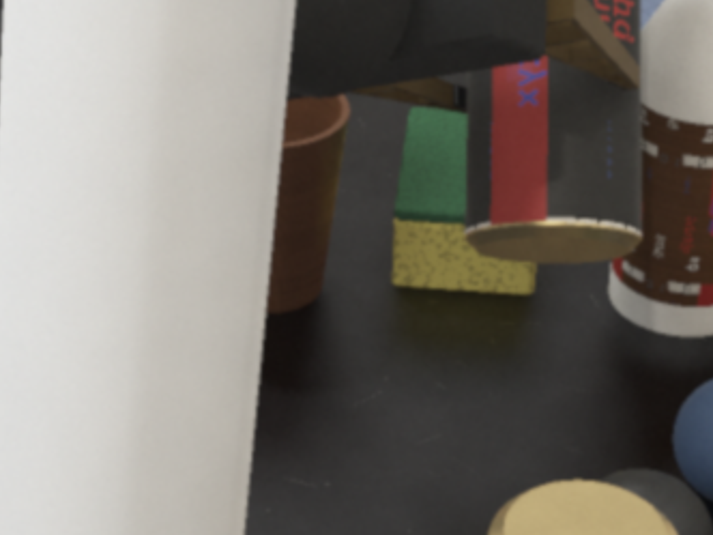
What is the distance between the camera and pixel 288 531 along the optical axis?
0.762 meters

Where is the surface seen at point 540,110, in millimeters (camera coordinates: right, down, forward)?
(67, -57, 738)

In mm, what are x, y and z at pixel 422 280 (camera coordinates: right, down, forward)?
(29, 6, 901)

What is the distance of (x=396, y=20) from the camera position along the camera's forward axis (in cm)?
64.1

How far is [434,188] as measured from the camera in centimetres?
90.0

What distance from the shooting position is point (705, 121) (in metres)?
0.821

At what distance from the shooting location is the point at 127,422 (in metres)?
0.457

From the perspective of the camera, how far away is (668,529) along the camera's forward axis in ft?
1.835

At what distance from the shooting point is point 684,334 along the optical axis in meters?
0.876

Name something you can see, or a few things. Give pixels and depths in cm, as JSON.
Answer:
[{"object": "bottle", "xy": [705, 140], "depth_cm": 82.5}, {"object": "can", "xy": [561, 121], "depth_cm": 73.6}]

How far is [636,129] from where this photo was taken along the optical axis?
0.755 m
